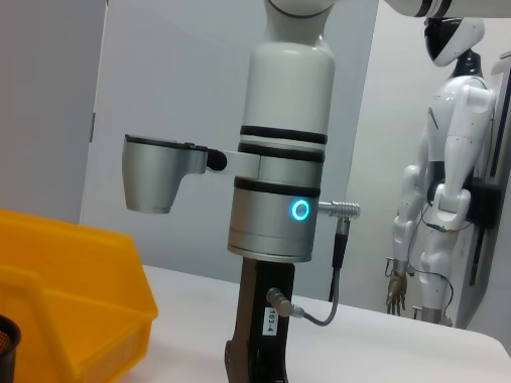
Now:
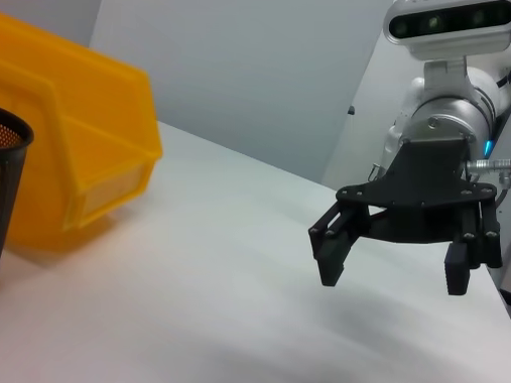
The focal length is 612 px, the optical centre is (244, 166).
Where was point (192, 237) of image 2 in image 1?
out of view
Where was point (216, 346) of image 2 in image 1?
out of view
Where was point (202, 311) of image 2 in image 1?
out of view
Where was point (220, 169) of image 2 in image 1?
[224, 308]
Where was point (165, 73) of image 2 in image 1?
[157, 218]
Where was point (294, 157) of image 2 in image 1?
[298, 277]
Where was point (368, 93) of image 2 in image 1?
[365, 188]
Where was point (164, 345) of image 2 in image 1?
out of view
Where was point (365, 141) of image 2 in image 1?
[373, 236]
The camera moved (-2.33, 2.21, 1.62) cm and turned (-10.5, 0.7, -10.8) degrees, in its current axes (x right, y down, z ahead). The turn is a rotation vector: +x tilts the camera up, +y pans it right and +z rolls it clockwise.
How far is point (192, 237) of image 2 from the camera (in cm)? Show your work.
Same point in image 1: out of view, so can't triangulate
Depth by eye ≈ 53.5 cm
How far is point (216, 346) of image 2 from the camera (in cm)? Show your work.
Same point in image 1: out of view, so can't triangulate
Depth by eye ≈ 39.4 cm
